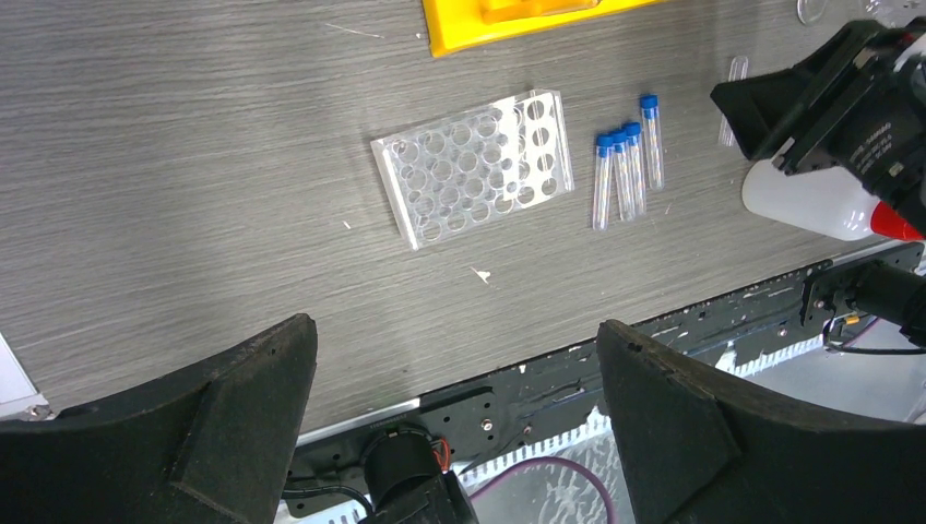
Operator: For an observer opposite the camera and looking at it, does the lid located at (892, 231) appear to the right of the blue-capped tube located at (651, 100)?
Robot: no
Operator: Scanning this photo from top to bottom, which of the blue-capped tube or the lid do you reach last?
Robot: the lid
Operator: Which side of the gripper, from the camera's view, would a correct description put the blue-capped tube on, right or left?
Robot: right
Operator: Which side of the white squeeze bottle located at (818, 201) do I put my fingers on to slide it farther from the gripper, right or left, in the camera view?
Robot: left
Operator: Would taping a card over the left half of the image leave the lid mostly uncovered?
Robot: yes
